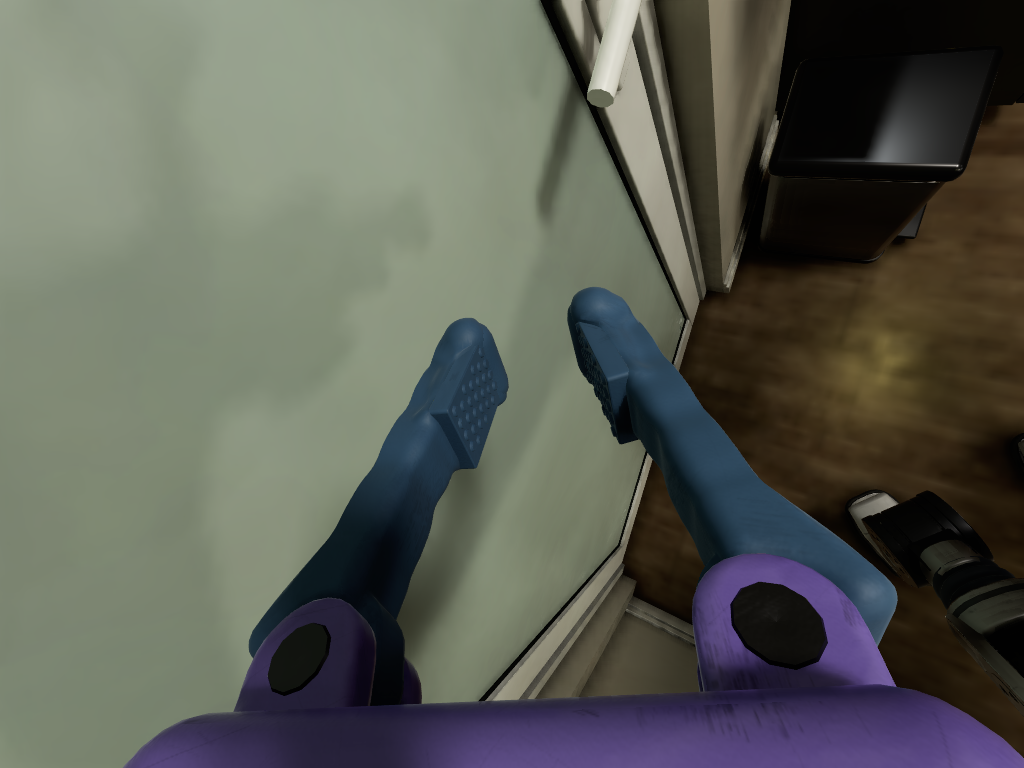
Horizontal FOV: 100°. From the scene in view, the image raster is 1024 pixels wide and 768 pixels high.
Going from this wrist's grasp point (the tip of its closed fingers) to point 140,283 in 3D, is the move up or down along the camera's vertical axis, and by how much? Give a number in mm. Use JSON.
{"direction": "up", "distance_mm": 20}

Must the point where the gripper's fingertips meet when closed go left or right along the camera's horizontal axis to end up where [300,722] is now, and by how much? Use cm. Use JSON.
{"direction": "left", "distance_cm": 3.0}

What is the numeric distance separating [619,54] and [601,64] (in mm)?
11

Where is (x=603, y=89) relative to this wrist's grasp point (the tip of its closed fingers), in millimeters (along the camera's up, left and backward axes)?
(149, -42, -99)

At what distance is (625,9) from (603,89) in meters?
0.043

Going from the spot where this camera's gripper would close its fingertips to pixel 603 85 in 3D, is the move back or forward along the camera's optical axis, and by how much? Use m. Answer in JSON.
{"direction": "forward", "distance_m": 0.099}

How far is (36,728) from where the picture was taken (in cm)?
14.7

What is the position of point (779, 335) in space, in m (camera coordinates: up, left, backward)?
(0.130, -0.717, -1.149)

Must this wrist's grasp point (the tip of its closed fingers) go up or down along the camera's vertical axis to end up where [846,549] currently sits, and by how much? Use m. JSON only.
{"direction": "down", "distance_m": 0.034}

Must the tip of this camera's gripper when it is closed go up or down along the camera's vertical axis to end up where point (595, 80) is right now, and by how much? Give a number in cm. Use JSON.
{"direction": "up", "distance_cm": 15.5}

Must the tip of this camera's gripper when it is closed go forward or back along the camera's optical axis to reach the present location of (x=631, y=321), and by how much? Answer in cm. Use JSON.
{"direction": "back", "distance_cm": 2.3}

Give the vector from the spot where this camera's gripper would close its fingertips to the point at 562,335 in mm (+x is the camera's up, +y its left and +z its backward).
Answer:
(39, -46, -320)

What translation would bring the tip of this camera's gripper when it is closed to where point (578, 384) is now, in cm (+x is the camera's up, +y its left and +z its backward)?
(-1.3, -7.6, -40.7)

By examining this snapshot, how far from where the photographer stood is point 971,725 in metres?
0.032

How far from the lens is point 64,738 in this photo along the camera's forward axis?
0.155 meters

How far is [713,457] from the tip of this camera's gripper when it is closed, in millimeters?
73

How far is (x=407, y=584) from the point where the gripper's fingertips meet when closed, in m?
0.077

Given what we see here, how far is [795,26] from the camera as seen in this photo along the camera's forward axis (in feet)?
2.868

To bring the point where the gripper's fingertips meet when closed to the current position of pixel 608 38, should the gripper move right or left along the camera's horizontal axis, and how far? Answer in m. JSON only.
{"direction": "right", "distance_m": 0.045}
